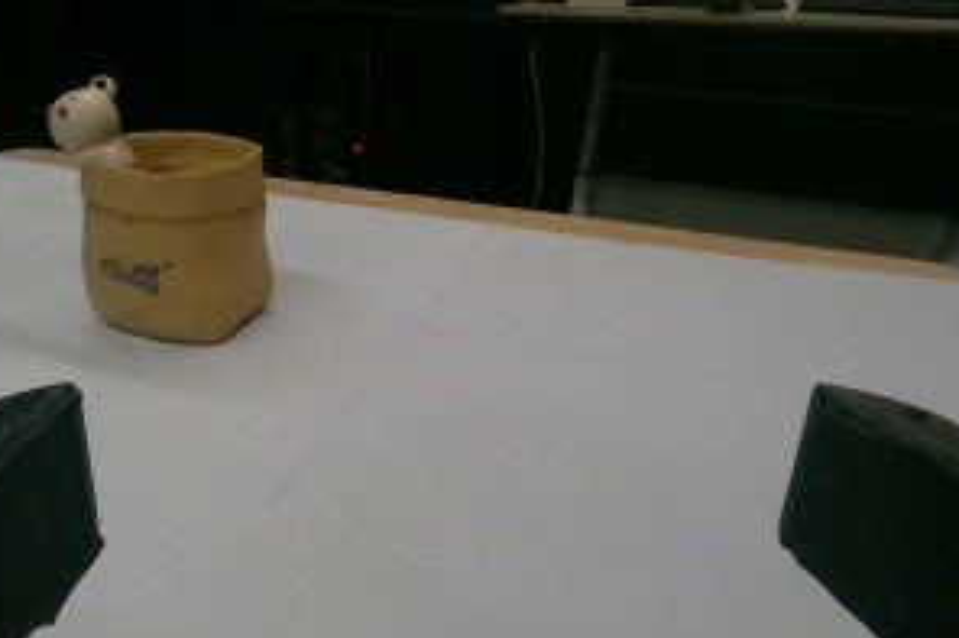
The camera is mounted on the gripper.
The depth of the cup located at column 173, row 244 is 11.3 inches.
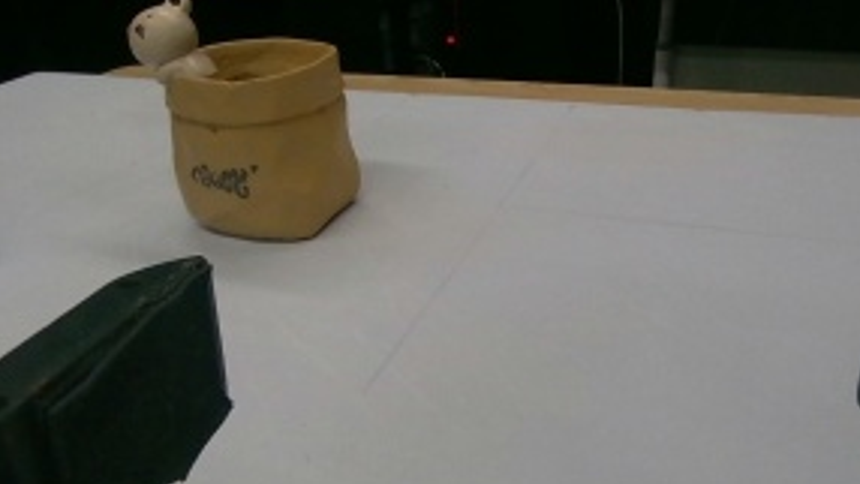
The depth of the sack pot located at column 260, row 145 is 10.9 inches.
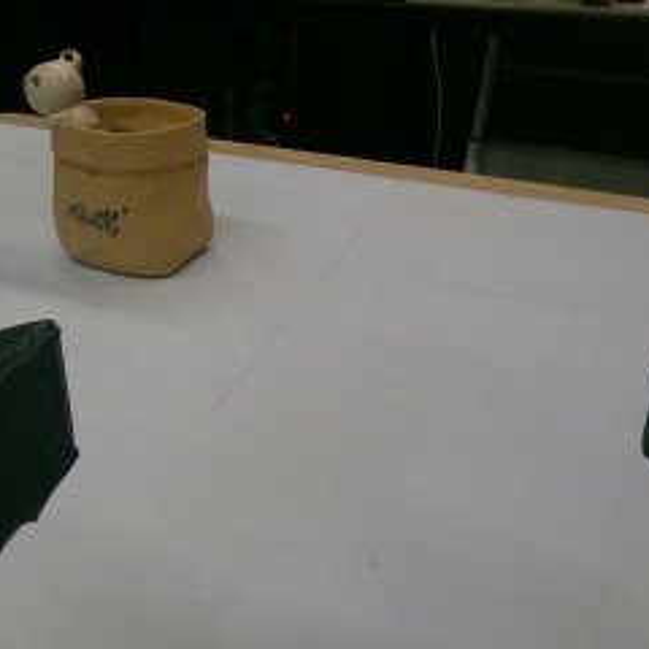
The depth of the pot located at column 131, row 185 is 11.1 inches.
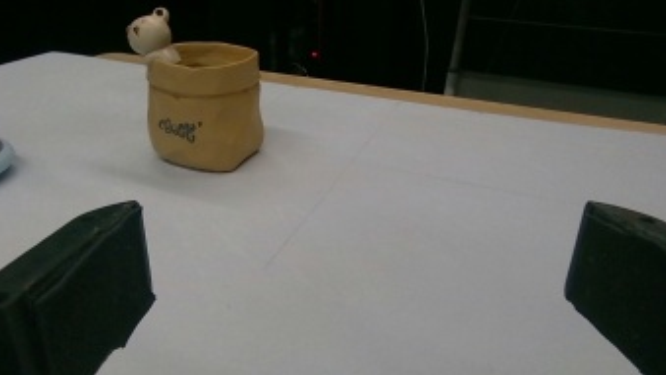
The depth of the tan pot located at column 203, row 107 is 11.1 inches.
